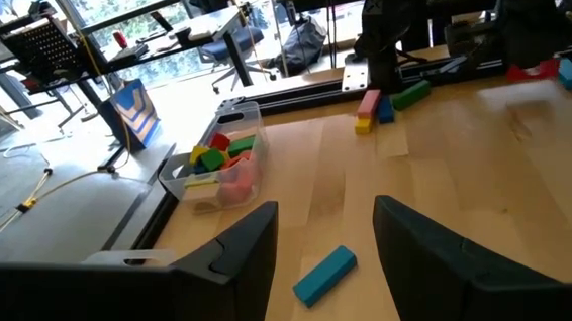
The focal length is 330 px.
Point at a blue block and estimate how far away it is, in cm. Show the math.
Location: (323, 273)
Opposite edges: (298, 299), (352, 251)
Size in pixels = sqrt((352 - 298)^2 + (299 - 251)^2) = 72 px
Actual size: about 7.8 cm
Distance = focal length * actual size / size in pixels = 330 * 7.8 / 72 = 35.8 cm
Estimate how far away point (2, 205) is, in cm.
276.8
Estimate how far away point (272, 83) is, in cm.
83.4
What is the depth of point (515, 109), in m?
0.487
